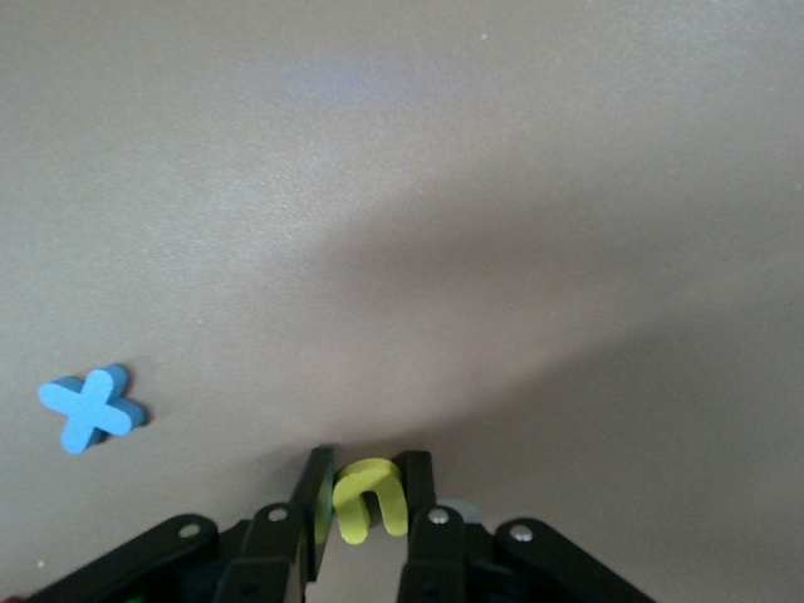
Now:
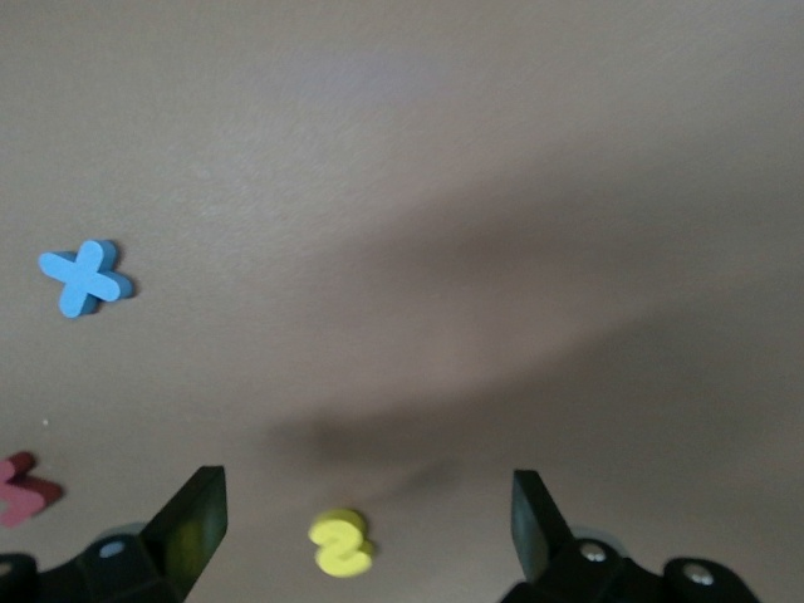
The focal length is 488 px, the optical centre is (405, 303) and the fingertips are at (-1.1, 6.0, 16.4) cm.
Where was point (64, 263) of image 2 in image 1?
[68, 394]
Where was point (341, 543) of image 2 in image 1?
out of view
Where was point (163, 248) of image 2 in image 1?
[176, 368]
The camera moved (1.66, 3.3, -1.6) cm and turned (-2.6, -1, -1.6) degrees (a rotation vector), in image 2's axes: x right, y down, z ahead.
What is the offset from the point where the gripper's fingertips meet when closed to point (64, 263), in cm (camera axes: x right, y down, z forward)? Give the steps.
Same point in image 1: (68, 394)
Lens distortion: small
With the camera's turn undone = (68, 394) rotated by (2.6, 1, 1.6) degrees = (81, 361)
Disparity in y = 361 − 263 = 98 px
Pixels from centre = 361 − 303 = 58 px
Depth = (focal length × move down − pixels from centre × move ahead) / disparity = (488 × 3.3 − 58 × (-1.6)) / 98 = (1610.4 − (-92.8)) / 98 = 1703.2 / 98 = 17.4 cm
Right of the camera = (x − centre x) × depth / focal length = (64 − 405) × 17.4 / 488 = -12.2 cm
Down from the camera = (y − centre y) × depth / focal length = (263 − 303) × 17.4 / 488 = -1.4 cm
Offset = (right, down, depth) − fingertips = (-12.2, -1.4, 17.4) − (-1.1, 6.0, 16.4) = (-11.1, -7.4, 1.0) cm
Would closing now pinch that exact spot? no
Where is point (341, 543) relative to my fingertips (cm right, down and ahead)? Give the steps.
Same point in image 1: out of view, so can't triangulate
Estimated depth ≈ 18.2 cm
Right of the camera = (x − centre x) × depth / focal length = (341 − 405) × 18.2 / 488 = -2.4 cm
Down from the camera = (y − centre y) × depth / focal length = (543 − 303) × 18.2 / 488 = 9.0 cm
Offset = (right, down, depth) − fingertips = (-2.4, 9.0, 18.2) − (-1.1, 6.0, 16.4) = (-1.3, 3.0, 1.8) cm
Would closing now pinch that exact spot? no
